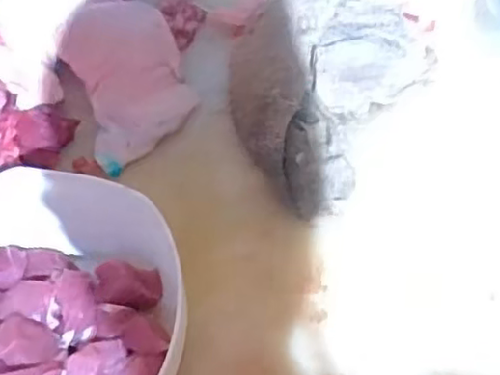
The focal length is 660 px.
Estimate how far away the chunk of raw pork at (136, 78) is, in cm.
61.0
